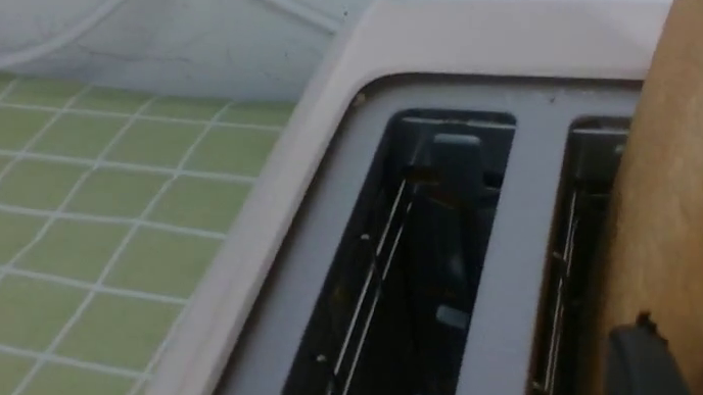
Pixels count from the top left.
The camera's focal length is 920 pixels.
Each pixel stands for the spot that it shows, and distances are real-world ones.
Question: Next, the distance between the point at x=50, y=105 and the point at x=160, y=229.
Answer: 154 millimetres.

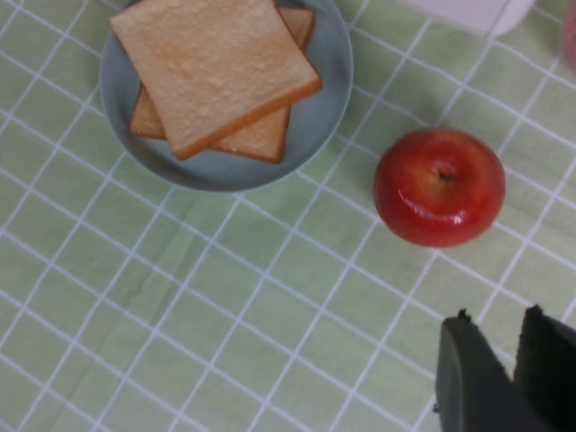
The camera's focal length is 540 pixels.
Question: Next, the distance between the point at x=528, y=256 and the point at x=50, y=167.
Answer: 364 millimetres.

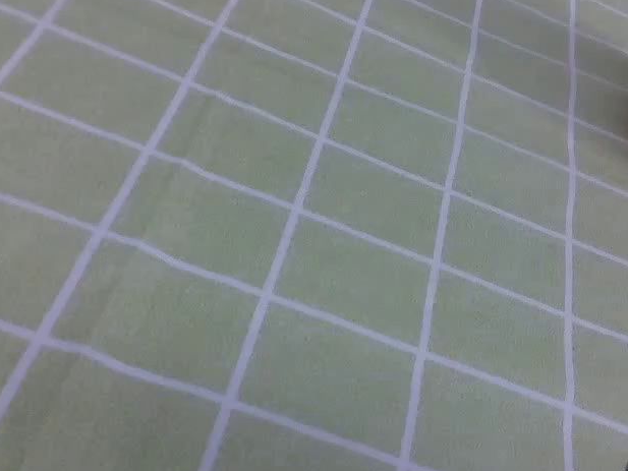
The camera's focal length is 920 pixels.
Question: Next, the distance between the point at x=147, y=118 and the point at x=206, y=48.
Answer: 48 millimetres.

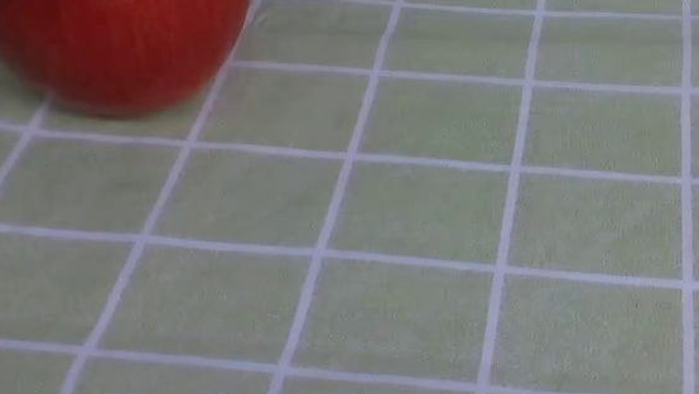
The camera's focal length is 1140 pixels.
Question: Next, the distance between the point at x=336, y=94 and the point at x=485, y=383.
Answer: 118 millimetres.

